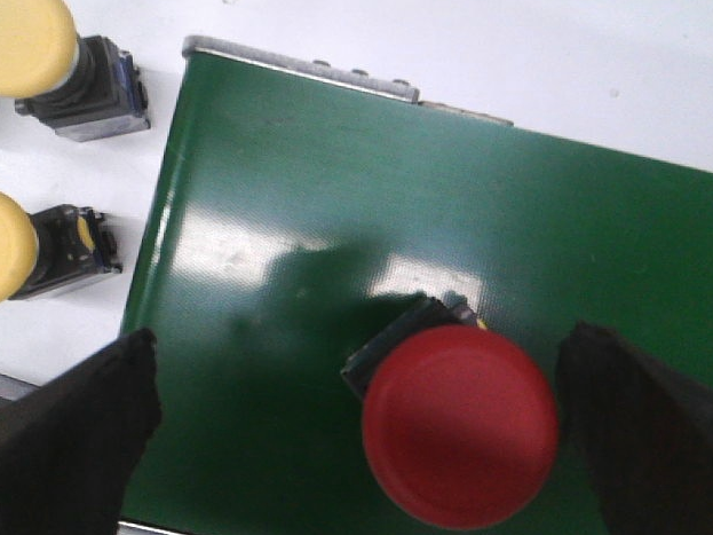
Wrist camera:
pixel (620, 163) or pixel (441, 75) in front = Pixel (620, 163)
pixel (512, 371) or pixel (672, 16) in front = Pixel (512, 371)
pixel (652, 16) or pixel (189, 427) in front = Pixel (189, 427)
